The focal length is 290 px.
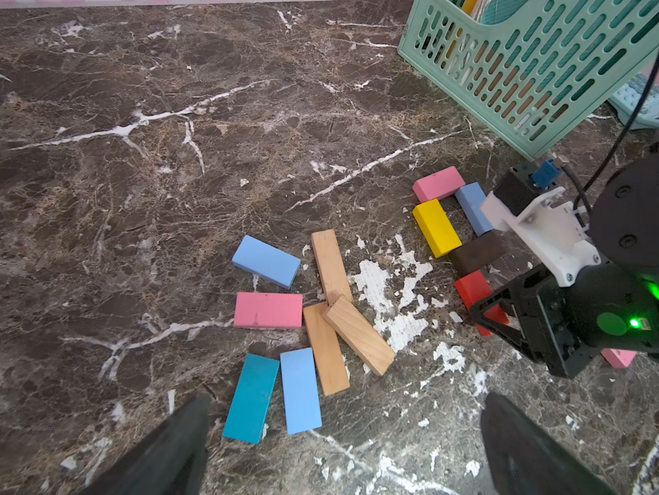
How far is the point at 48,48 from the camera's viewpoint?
0.361 metres

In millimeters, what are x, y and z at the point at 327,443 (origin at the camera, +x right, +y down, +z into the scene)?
(-1, 159, 249)

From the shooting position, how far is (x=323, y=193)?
13.20 inches

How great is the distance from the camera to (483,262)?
1.026 feet

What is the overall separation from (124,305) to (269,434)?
6.62 inches

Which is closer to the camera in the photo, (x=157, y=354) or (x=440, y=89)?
(x=157, y=354)

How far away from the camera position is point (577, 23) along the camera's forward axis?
28.2 cm

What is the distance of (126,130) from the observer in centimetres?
33.5

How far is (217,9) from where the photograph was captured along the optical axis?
42.2cm

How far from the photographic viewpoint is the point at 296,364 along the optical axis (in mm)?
256

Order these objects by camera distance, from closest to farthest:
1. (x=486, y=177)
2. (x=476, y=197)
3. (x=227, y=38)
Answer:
1. (x=476, y=197)
2. (x=486, y=177)
3. (x=227, y=38)

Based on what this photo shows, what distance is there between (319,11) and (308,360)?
482 millimetres

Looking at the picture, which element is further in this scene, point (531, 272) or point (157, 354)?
point (157, 354)

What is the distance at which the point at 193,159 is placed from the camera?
332mm

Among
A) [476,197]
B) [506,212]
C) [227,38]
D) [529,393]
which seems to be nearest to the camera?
[506,212]

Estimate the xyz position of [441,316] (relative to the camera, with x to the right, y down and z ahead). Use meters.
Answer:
(0.120, 0.069, 0.300)

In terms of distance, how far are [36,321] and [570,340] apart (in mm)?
428

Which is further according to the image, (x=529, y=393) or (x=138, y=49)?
(x=138, y=49)

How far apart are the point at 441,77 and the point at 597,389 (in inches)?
16.45

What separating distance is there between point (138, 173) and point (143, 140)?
4.1 centimetres

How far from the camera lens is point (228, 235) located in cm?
30.5

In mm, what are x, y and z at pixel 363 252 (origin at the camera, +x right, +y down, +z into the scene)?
(39, 5, 315)

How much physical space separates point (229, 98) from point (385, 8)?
1.035 ft
